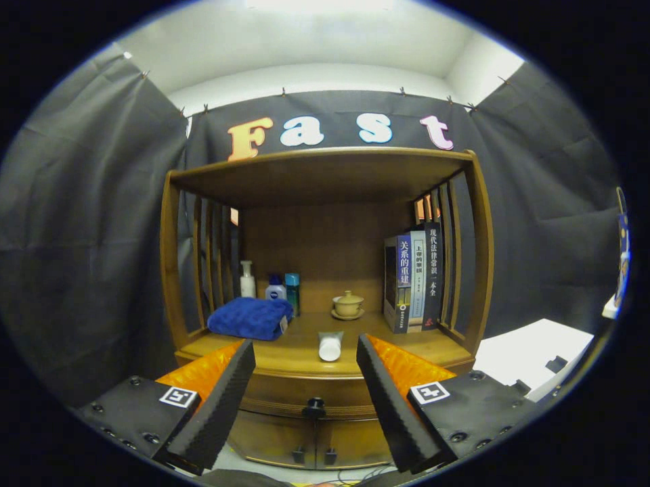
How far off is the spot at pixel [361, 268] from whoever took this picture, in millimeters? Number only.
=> 678
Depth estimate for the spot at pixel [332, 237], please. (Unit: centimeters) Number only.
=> 68.9
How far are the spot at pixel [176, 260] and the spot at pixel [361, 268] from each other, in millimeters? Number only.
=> 513
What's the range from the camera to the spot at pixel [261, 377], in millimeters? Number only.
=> 300
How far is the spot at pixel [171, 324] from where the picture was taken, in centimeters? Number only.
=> 32.5
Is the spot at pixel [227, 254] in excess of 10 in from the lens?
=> yes
